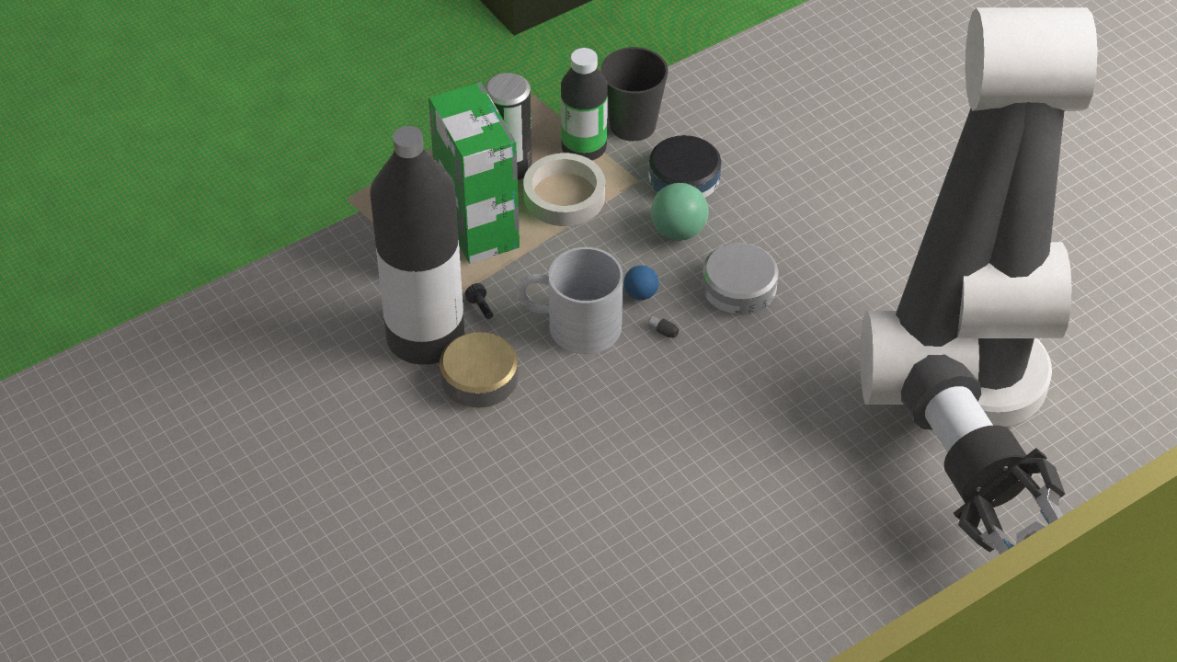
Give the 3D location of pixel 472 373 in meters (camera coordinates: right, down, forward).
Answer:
(-0.126, 0.046, 2.258)

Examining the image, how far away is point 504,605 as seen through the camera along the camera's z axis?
83.13 inches

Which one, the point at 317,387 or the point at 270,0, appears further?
the point at 270,0

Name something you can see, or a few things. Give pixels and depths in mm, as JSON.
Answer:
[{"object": "bottle", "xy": [417, 251], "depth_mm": 2168}]

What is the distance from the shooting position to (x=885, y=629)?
1.450 metres

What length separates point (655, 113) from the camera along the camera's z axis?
250.8 cm

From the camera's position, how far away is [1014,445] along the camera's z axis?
2.083 m

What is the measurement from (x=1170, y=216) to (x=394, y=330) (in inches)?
36.34

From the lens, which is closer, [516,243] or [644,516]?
[644,516]

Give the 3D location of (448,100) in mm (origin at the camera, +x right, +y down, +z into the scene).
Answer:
(-156, -257, 2329)

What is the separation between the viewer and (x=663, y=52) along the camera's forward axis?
3733 mm

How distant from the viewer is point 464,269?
2.400m

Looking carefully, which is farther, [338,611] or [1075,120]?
[1075,120]

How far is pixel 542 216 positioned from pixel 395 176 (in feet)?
1.164

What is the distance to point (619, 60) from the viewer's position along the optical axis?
2512 mm

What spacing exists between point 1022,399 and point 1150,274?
279 mm

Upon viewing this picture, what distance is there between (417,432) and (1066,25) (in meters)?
0.796

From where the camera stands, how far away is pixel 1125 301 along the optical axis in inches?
93.46
